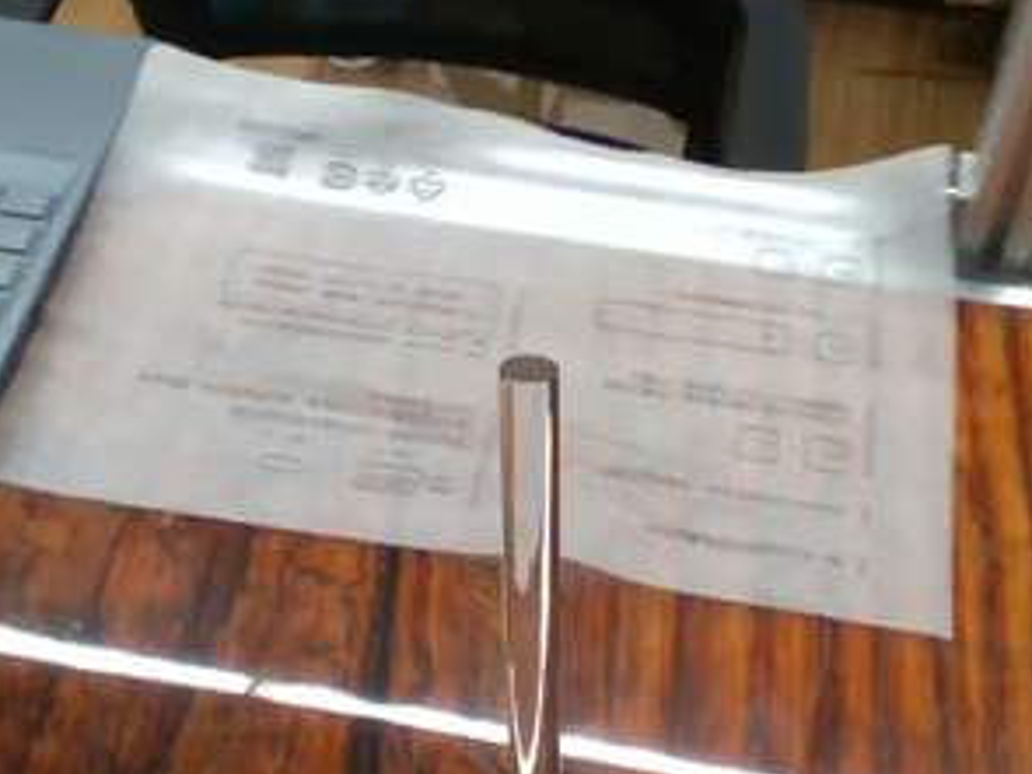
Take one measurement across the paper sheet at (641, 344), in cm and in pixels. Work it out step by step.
Real span ≈ 34.5 cm
Opposite edges: (72, 253), (952, 395)
Span in pixels = √((952 - 72)² + (395 - 253)²) = 891 px
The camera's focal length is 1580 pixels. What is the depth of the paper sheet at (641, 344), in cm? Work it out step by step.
Depth = focal length · real span / span in pixels = 1580 · 34.5 / 891 = 61.2 cm
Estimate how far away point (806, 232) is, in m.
0.648
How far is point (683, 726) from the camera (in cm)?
50.3
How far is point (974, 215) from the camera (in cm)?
62.6
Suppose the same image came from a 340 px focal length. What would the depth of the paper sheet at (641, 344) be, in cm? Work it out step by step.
Depth = focal length · real span / span in pixels = 340 · 34.5 / 891 = 13.2 cm
